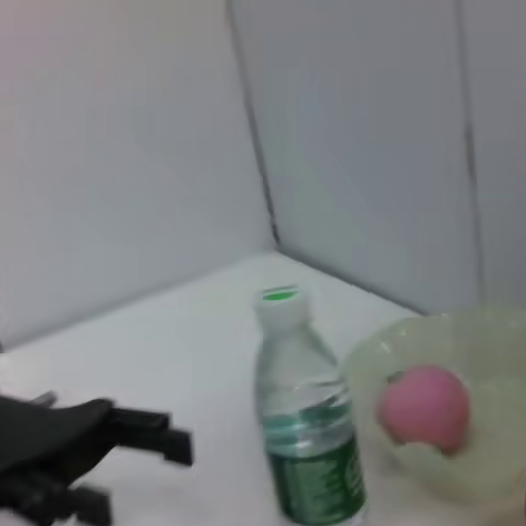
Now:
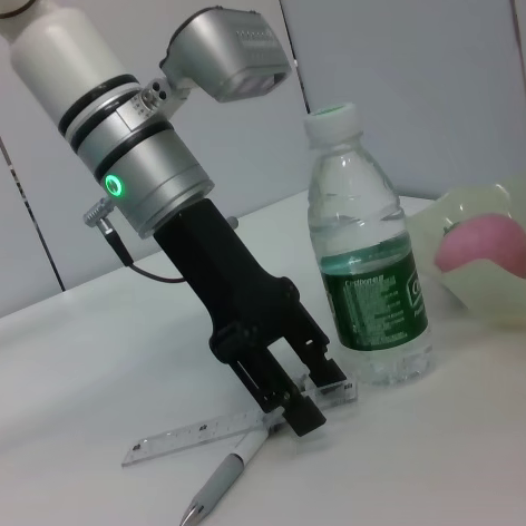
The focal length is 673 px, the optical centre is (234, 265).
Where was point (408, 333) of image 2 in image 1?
[345, 513]
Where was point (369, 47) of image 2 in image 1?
[328, 143]
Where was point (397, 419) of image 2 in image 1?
out of view
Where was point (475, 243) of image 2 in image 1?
[416, 404]
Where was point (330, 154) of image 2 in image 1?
[279, 340]
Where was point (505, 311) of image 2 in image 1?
[440, 484]
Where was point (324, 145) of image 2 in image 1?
[274, 331]
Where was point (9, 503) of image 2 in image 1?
out of view
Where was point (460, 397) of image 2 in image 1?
out of view
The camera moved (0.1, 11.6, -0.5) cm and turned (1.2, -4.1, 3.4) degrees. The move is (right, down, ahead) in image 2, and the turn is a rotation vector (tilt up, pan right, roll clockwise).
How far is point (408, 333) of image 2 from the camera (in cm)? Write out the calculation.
Match in image 1: (345, 513)
Lens distortion: small
With the camera's turn undone = (345, 513) rotated by (-1.2, 4.1, -3.4) degrees = (412, 524)
Shift in y = 524 - 333 = 191 px
Pixels from centre = 524 - 265 = 259 px
Depth = (focal length · move down - pixels from centre · move ahead) / shift = (673 · 11.6 - 259 · (-0.5)) / 191 = (7806.8 - (-129.5)) / 191 = 7936.3 / 191 = 41.6 cm
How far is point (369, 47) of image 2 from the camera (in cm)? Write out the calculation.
Match in image 1: (328, 143)
Lens distortion: small
With the camera's turn undone = (328, 143) rotated by (-1.2, 4.1, -3.4) degrees = (370, 149)
Shift in y = 149 - 47 = 102 px
Pixels from centre = 149 - 265 = -116 px
Depth = (focal length · move down - pixels from centre · move ahead) / shift = (673 · 11.6 - (-116) · (-0.5)) / 102 = (7806.8 - 58) / 102 = 7748.8 / 102 = 76.0 cm
